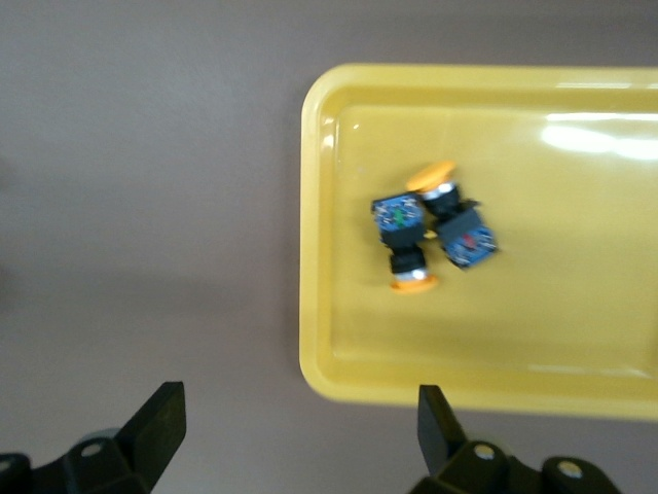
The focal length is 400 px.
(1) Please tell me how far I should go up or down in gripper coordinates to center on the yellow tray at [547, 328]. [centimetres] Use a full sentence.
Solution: For the arm to point straight at the yellow tray at [547, 328], its up/down shift in the end effector's frame is 3.0 cm down.
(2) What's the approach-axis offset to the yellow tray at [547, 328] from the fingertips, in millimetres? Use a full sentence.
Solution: Moving straight along its axis, the tool tip reaches the level of the yellow tray at [547, 328] after 173 mm.
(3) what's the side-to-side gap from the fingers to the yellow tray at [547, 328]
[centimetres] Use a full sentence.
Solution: The left/right gap between the gripper fingers and the yellow tray at [547, 328] measures 19.9 cm right.
